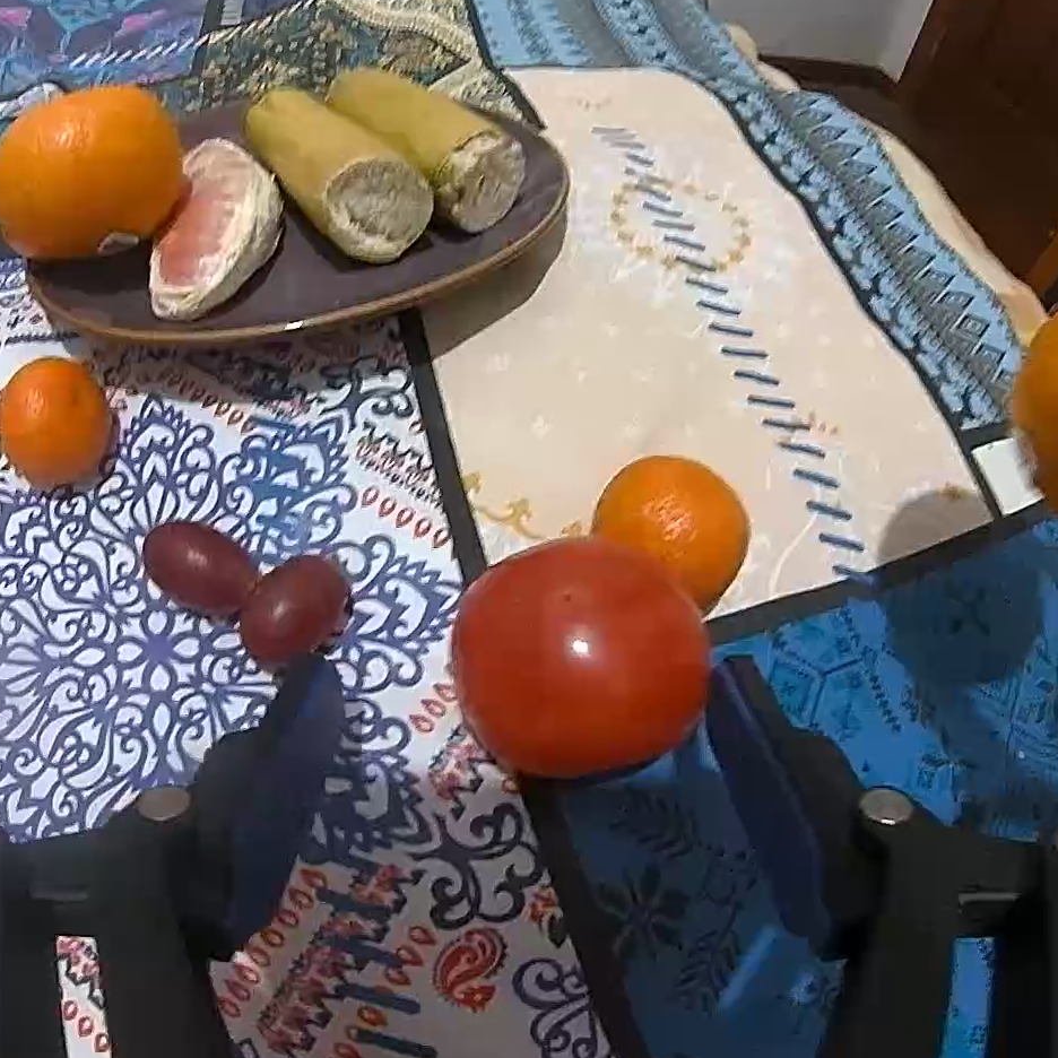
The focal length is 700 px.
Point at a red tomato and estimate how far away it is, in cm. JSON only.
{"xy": [578, 649], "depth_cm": 11.1}
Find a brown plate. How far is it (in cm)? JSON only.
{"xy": [308, 287], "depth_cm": 19.4}
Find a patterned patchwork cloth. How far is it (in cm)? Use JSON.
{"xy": [509, 1002], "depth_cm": 10.7}
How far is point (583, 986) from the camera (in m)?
0.110
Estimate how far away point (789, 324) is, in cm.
22.2
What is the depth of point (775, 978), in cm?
11.5
